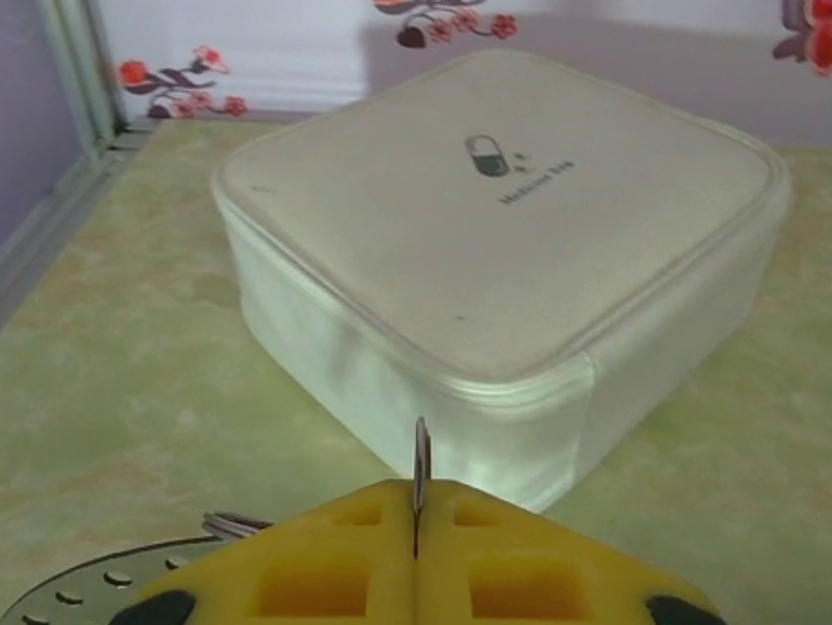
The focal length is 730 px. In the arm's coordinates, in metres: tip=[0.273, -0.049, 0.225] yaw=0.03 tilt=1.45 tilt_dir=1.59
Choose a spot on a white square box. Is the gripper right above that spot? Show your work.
White square box: pixel (501, 267)
Going straight down, the gripper lands: below the image
Error right in the image ~ 0.039 m
Error up in the image ~ 0.193 m
Image right, in the arm's axes = (cos(yaw), sin(yaw)) = (cos(0.03), sin(0.03)) = (1.000, 0.030)
Image up, in the arm's axes = (-sin(yaw), cos(yaw)) = (-0.030, 1.000)
Move = error right * image right + error up * image up = 0.039 * (1.000, 0.030) + 0.193 * (-0.030, 1.000) = (0.033, 0.194) m
New position = tip + move = (0.273, -0.049) + (0.033, 0.194) = (0.306, 0.145) m
Distance to move = sqrt(0.033**2 + 0.194**2) = 0.197 m
Lined up (within 0.02 m)? 0.197 >= 0.02, so no
